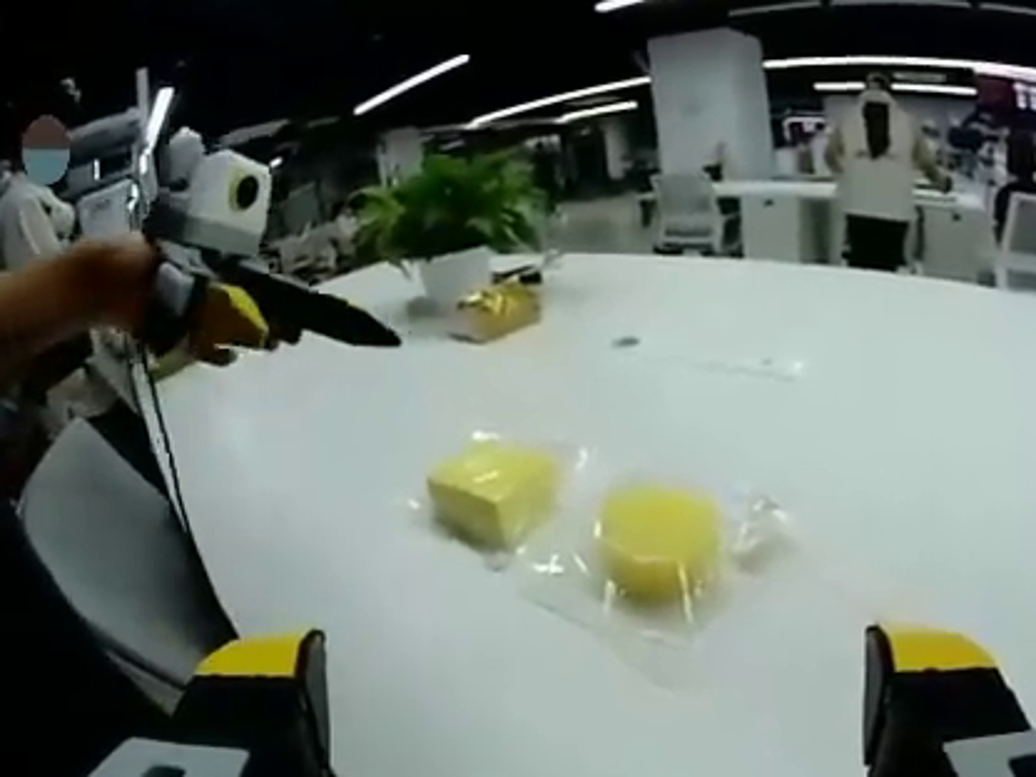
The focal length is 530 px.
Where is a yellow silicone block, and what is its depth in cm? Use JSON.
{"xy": [496, 489], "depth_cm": 39.4}
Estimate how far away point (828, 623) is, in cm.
27.9
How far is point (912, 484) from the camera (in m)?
0.379
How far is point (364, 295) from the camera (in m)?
1.516
